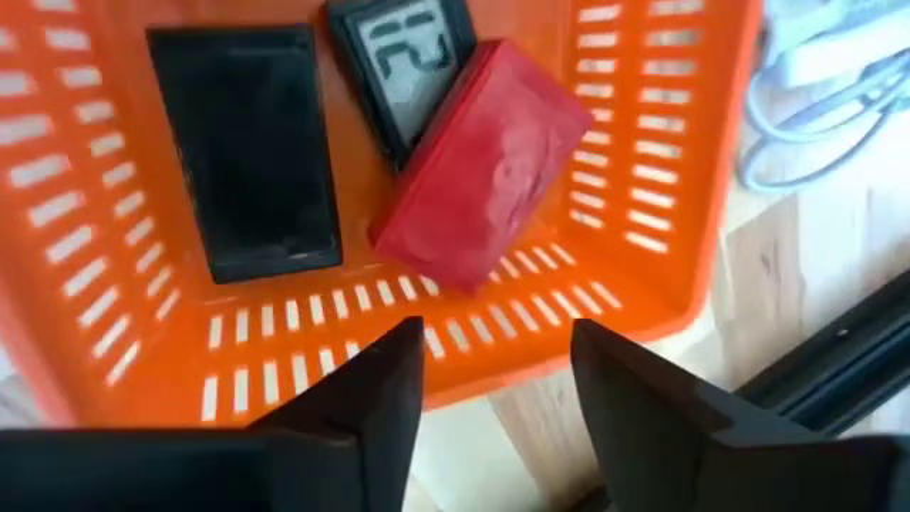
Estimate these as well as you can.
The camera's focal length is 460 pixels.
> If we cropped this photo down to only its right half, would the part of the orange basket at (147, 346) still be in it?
No.
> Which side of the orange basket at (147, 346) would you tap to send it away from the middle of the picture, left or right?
Right.
